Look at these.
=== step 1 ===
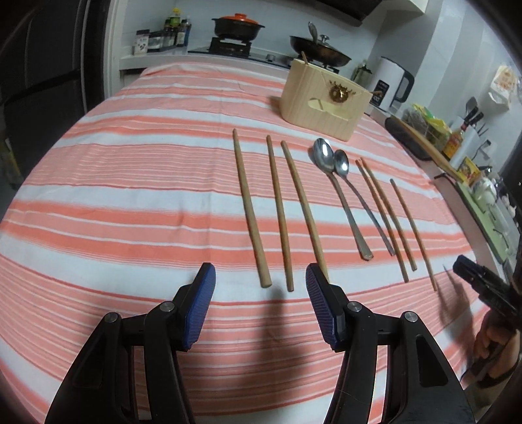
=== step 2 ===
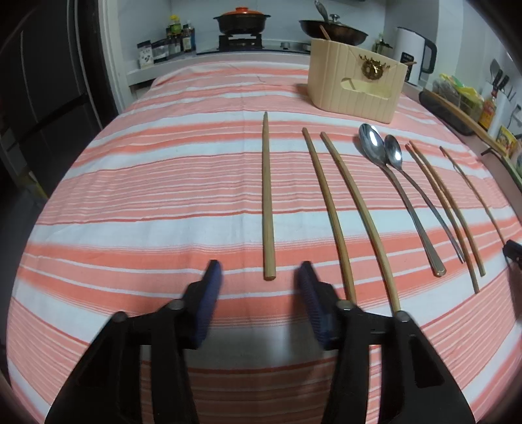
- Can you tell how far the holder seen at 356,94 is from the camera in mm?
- roughly 259 millimetres
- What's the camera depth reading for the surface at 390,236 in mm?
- roughly 140 millimetres
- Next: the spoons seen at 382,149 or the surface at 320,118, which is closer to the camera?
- the spoons seen at 382,149
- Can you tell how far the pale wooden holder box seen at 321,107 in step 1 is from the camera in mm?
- roughly 333 millimetres
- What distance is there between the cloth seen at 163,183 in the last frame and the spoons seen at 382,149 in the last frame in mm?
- roughly 246 millimetres
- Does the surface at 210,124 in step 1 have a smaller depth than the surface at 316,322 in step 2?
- nope
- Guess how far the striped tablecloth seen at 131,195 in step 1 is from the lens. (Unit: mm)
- roughly 168 millimetres
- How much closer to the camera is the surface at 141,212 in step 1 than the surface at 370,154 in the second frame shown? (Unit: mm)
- 45 millimetres
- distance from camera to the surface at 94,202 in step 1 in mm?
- roughly 149 millimetres
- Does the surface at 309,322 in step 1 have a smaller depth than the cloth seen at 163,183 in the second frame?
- yep
